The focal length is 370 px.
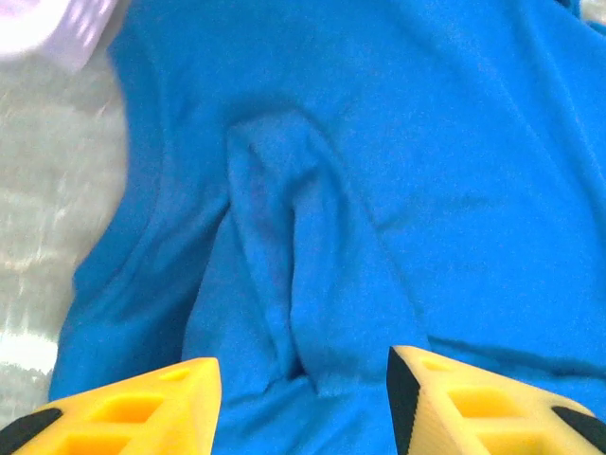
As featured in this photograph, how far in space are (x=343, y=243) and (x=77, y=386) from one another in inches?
6.28

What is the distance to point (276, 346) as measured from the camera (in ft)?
0.713

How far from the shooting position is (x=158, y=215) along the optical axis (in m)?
0.193

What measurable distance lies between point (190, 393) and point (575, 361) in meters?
0.378

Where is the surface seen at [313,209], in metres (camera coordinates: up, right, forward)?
(0.011, 0.009, 0.208)

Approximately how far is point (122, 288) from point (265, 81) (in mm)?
131

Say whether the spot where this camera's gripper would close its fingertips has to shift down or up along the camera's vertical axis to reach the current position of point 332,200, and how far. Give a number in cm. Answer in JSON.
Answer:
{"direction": "up", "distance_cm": 5.1}

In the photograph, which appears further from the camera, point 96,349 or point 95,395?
point 96,349

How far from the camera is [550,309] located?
307 millimetres

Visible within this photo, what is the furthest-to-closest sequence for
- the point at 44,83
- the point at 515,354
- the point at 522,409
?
the point at 515,354, the point at 44,83, the point at 522,409

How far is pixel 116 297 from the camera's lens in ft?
0.612

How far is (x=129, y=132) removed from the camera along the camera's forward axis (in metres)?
0.184

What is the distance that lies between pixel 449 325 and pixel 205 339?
18.0cm

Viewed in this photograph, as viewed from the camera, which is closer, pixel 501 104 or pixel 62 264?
pixel 62 264

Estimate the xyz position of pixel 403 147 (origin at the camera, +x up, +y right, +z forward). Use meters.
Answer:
(0.051, 0.067, 0.236)

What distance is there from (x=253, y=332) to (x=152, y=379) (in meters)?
0.128

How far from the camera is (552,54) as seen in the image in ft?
0.851

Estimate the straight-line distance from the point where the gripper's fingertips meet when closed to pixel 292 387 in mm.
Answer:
148

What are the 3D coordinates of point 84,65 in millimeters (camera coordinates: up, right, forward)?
(77, -101, 174)

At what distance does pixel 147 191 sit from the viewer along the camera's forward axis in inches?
7.50

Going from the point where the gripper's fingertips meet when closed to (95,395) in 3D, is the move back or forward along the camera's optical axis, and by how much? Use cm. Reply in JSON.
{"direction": "back", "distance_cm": 2.3}

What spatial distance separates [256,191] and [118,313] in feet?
0.307

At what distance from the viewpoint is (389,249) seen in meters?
0.246

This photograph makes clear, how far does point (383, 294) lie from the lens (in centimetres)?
23.5

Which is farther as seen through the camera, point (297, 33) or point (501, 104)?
point (501, 104)

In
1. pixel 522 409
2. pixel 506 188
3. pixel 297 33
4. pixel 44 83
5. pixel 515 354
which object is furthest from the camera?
pixel 515 354

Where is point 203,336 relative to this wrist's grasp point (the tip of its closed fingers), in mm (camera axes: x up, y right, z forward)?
(-21, -50, 96)
